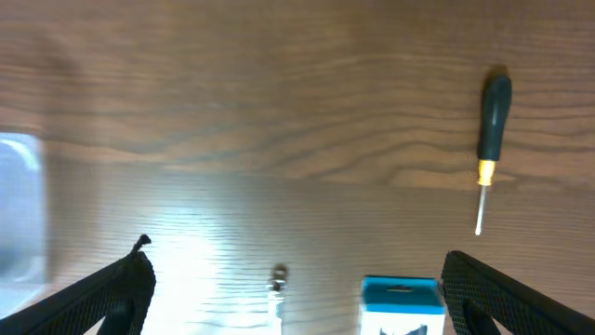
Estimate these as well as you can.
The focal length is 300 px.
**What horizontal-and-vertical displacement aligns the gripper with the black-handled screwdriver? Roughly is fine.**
18 centimeters to the right and 2 centimeters up, then it's aligned.

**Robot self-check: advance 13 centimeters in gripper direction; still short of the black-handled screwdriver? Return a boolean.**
true

